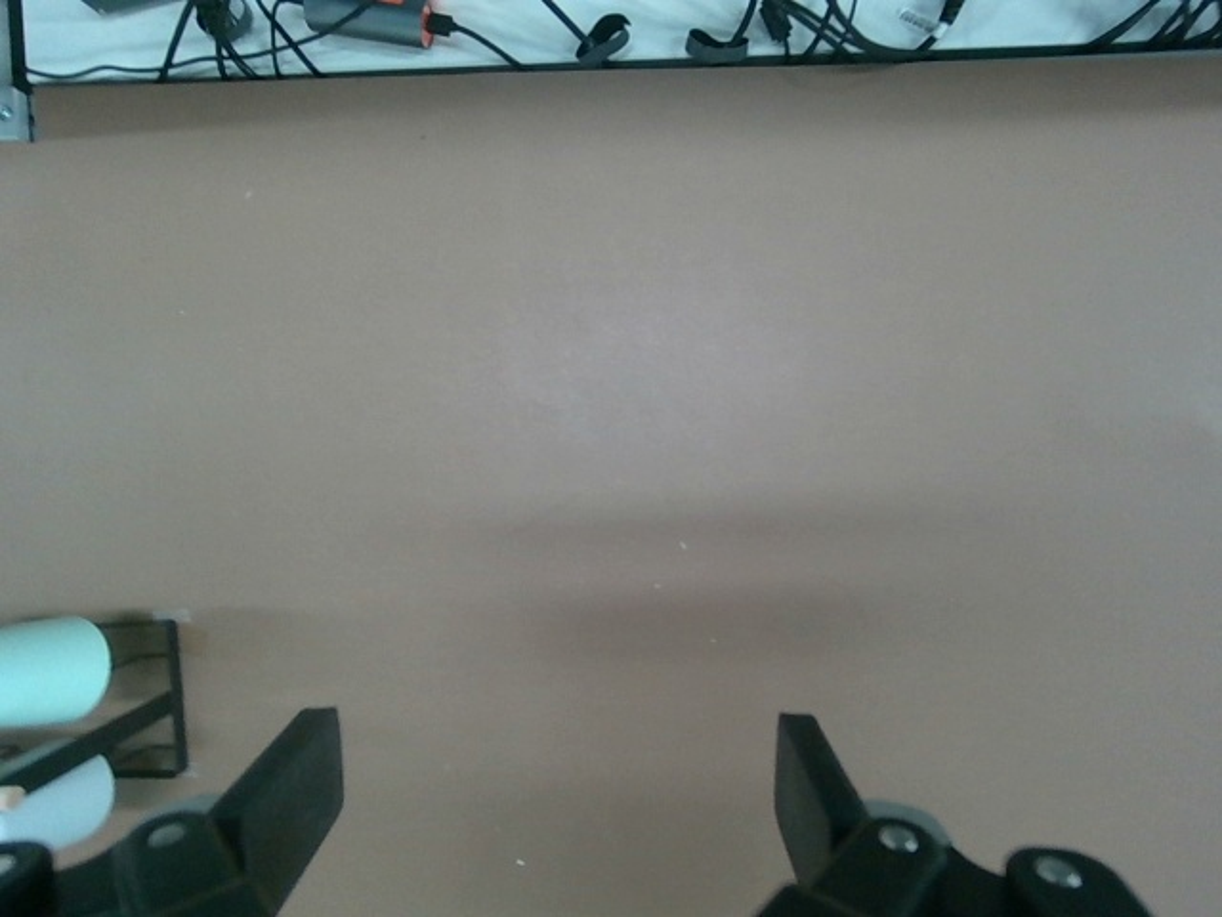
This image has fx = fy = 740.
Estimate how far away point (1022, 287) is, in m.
0.563
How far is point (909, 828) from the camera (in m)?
0.106
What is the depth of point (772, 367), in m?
0.577
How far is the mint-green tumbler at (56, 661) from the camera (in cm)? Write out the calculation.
True size: about 7.3 cm
Opposite edges: (56, 619), (56, 725)
Size in the image = 725 - 619 = 106 px
Distance from the camera = focal length * true size / size in the image = 740 * 7.3 / 106 = 51.0 cm
